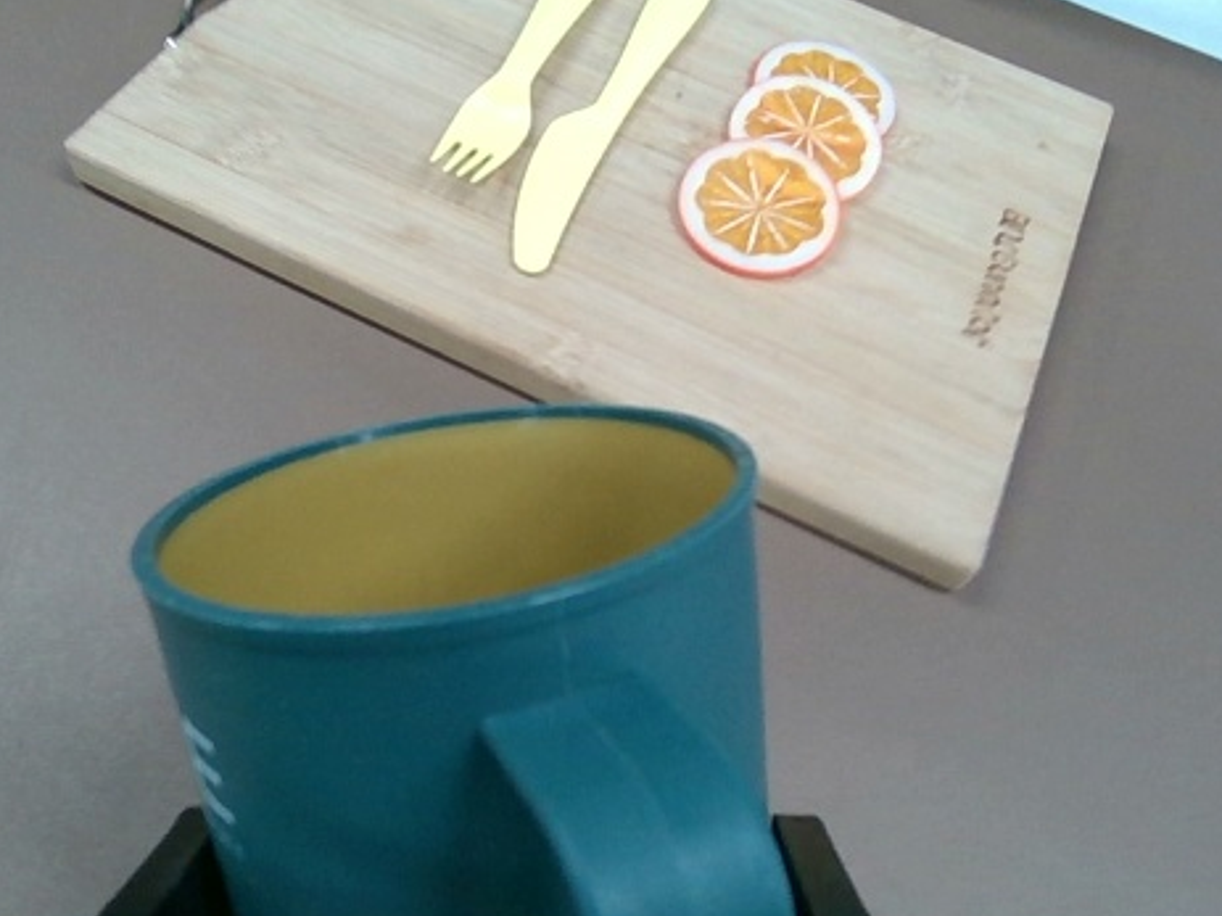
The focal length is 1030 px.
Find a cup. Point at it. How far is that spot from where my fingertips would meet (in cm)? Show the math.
Where the fingertips would meet: pixel (503, 884), depth ≈ 16.4 cm
Cup: pixel (463, 637), depth ≈ 10.1 cm
Forward = object depth - fingertip depth = 10.1 - 16.4 = -6.3 cm
Right of the fingertips ≈ 0.0 cm
Down from the fingertips ≈ -4.8 cm
Total distance = sqrt(forward^2 + right^2 + down^2) = sqrt((-6.3)^2 + 0.0^2 + (-4.8)^2) = 7.9 cm
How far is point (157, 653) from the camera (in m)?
0.280
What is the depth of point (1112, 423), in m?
0.359
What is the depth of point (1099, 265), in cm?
39.5
